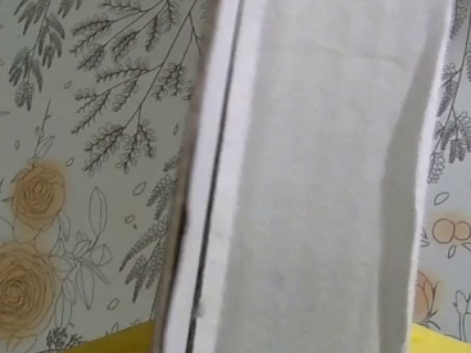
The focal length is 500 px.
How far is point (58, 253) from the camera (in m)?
0.21
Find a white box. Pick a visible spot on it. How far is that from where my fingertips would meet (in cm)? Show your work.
Where the fingertips would meet: pixel (264, 340), depth ~ 9.4 cm
White box: pixel (321, 144), depth ~ 6.2 cm
Forward = object depth - fingertip depth = 6.2 - 9.4 = -3.2 cm
Right of the fingertips ~ 0.6 cm
Down from the fingertips ~ -3.6 cm
Straight-line distance = sqrt(forward**2 + right**2 + down**2) = sqrt((-3.2)**2 + 0.6**2 + (-3.6)**2) = 4.9 cm
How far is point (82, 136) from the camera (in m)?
0.22
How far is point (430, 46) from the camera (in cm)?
6.4
